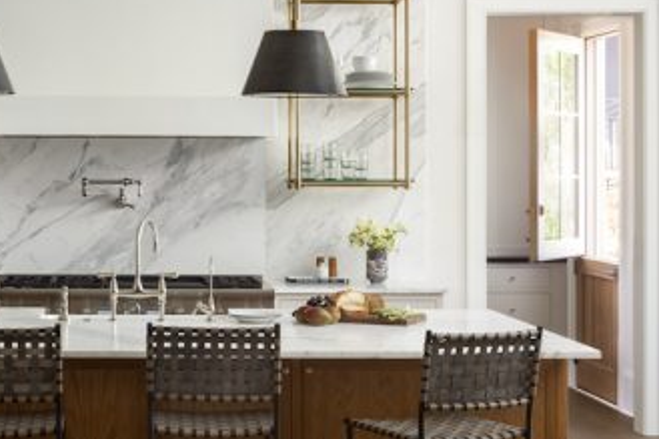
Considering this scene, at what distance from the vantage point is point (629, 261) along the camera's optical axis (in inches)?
290

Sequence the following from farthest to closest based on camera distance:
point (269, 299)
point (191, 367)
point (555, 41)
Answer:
point (555, 41) → point (269, 299) → point (191, 367)

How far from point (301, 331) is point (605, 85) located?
14.0ft

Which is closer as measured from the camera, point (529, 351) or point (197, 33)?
point (529, 351)

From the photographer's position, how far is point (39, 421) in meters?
4.11

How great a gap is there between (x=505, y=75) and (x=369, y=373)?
15.7ft

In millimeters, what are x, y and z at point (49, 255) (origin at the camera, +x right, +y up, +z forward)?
(-1495, -192, 6943)

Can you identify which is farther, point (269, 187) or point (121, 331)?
point (269, 187)

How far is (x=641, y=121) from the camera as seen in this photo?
717 cm

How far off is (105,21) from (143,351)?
2.72 metres

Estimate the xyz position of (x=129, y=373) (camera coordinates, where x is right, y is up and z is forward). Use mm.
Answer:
(-688, -529, 4492)

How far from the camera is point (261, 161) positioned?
706cm

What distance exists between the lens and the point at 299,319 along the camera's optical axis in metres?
4.86

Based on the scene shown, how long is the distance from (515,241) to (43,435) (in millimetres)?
5038

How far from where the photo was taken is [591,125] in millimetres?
8410

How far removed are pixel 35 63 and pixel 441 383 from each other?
337 centimetres

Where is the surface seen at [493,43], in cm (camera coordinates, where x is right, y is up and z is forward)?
(111, 120, 897)

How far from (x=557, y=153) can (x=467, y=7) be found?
154cm

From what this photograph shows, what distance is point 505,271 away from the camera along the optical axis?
8548 mm

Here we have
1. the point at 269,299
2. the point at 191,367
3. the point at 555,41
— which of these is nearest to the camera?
the point at 191,367

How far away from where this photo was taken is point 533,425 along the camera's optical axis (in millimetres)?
4576

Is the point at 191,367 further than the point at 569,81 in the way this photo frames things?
No

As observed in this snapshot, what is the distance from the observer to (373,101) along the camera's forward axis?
23.3ft
